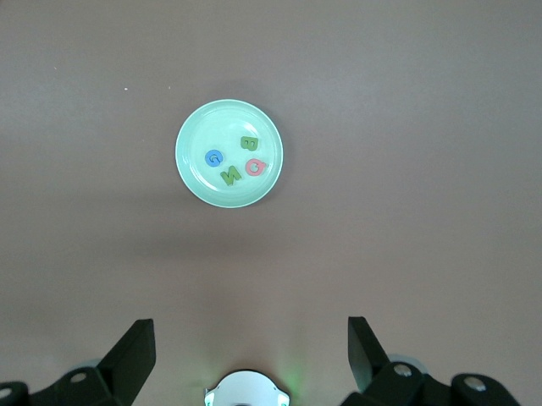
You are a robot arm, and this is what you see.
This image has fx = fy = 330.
* **breadth of the green plate:** 196 mm.
* **the green plate z-depth:** 619 mm.
